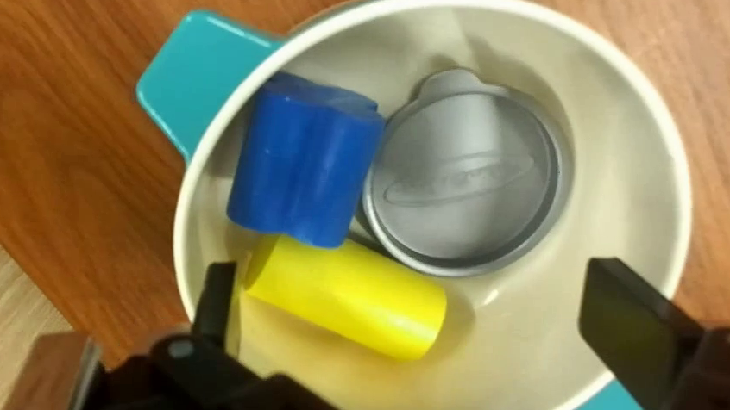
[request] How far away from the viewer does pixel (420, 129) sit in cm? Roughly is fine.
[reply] 20 centimetres
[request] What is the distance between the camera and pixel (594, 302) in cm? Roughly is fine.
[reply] 16 centimetres
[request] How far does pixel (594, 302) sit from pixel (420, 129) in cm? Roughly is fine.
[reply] 7 centimetres
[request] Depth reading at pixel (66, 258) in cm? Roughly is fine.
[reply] 22 centimetres
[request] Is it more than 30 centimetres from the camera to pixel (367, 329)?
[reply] no
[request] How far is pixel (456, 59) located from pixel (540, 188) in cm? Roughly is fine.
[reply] 5 centimetres
